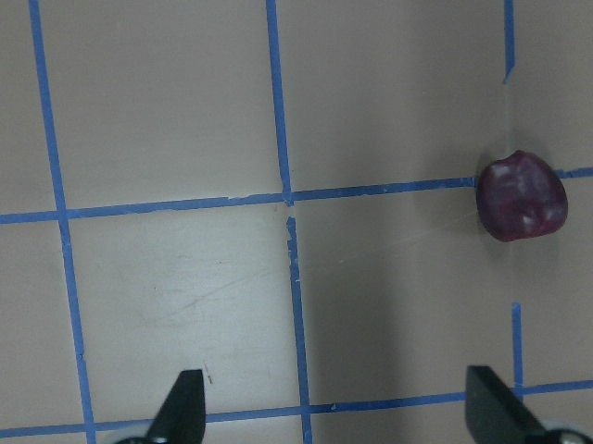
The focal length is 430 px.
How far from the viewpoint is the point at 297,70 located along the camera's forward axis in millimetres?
441

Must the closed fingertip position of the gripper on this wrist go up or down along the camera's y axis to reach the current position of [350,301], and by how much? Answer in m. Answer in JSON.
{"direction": "down", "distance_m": 0.027}

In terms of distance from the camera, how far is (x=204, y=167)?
1.475 feet

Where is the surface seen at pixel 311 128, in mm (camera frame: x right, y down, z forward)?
(13, -100, 448)

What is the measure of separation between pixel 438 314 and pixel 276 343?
180mm

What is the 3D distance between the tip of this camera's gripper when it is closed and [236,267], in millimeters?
311

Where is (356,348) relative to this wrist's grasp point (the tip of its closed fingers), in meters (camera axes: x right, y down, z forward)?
(0.050, 0.080, 0.312)

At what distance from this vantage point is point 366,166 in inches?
17.81

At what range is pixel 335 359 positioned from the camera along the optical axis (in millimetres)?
473

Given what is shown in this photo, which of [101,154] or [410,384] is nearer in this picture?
[101,154]

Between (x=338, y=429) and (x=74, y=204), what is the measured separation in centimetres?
37.7

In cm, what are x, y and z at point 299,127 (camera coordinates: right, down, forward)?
(0.1, -10.1, 44.7)

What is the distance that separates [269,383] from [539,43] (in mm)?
461

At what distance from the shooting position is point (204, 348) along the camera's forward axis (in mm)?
469

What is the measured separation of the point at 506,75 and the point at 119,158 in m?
0.411

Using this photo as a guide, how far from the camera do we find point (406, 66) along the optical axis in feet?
1.453

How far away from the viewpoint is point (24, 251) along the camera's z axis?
1.492 feet

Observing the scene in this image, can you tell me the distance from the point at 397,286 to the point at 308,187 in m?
0.144

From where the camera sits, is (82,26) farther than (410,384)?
No

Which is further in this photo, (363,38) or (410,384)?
(410,384)

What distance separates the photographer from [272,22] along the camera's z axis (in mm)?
436

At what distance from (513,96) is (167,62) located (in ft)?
1.181

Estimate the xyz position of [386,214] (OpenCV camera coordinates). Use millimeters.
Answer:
(94, -10, 458)

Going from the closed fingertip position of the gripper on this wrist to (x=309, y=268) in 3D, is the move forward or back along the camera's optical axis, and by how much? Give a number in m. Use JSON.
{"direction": "forward", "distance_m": 0.302}

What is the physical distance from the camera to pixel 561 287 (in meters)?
0.470
